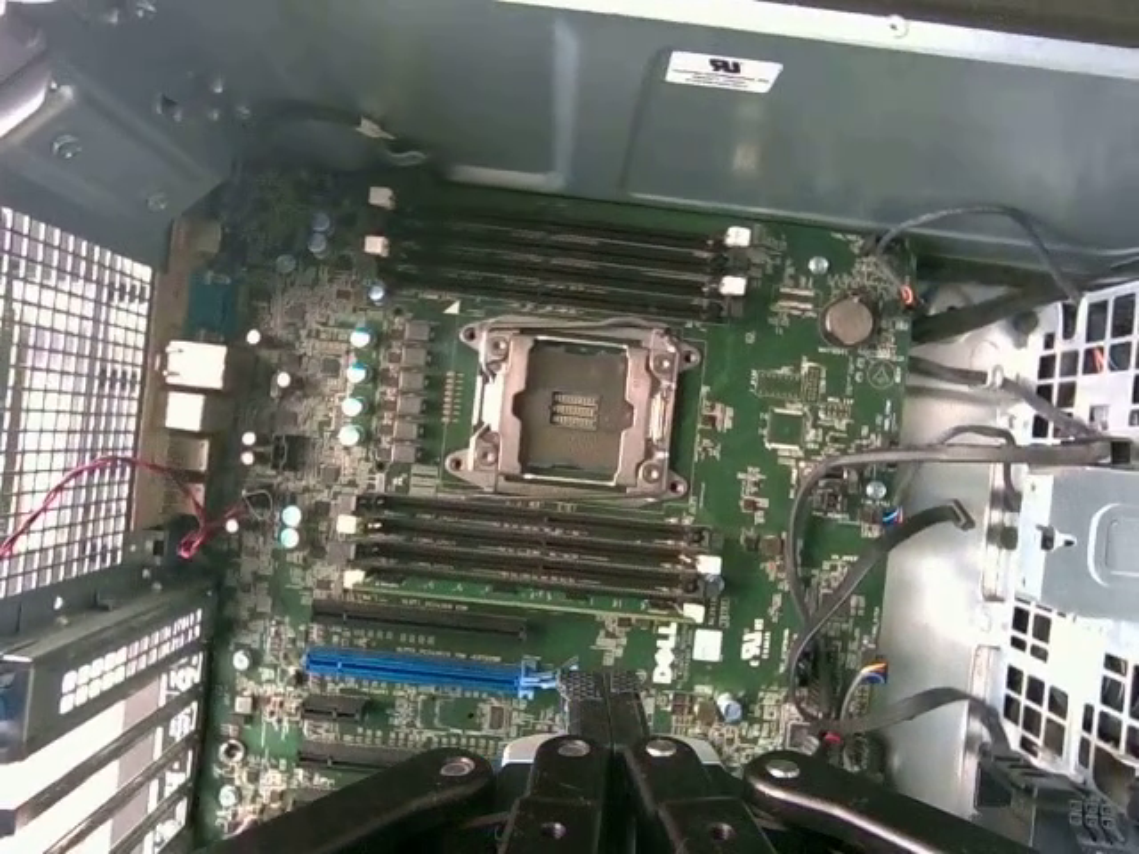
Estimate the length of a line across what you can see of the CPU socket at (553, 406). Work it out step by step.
Real size ≈ 8.3 cm
Edges: (476, 399), (671, 418)
Size in the image = √((671 - 476)² + (418 - 399)²) = 196 px
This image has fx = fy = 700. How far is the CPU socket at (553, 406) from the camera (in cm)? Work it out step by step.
Distance from the camera = focal length · real size / size in the image = 700 · 8.3 / 196 = 29.6 cm
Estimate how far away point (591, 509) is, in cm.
30.3
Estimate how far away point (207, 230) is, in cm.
27.7
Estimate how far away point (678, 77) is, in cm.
20.0
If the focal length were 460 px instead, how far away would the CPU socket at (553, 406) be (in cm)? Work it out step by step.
Distance from the camera = focal length · real size / size in the image = 460 · 8.3 / 196 = 19.5 cm
